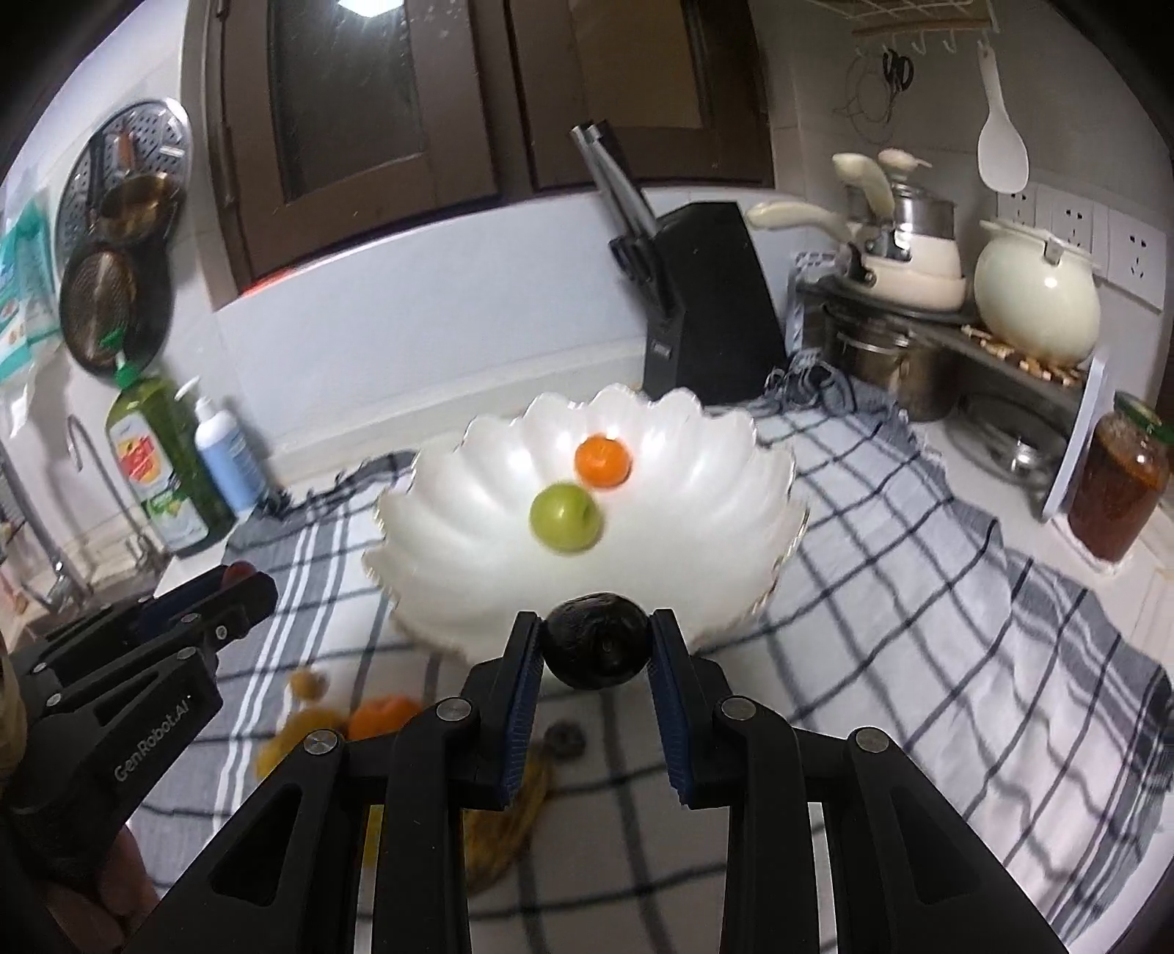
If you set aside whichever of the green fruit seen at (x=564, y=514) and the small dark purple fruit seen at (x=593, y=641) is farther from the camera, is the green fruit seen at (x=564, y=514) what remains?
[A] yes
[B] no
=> [B] no
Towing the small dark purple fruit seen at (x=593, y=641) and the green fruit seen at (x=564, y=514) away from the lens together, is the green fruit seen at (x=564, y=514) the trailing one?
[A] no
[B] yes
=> [A] no
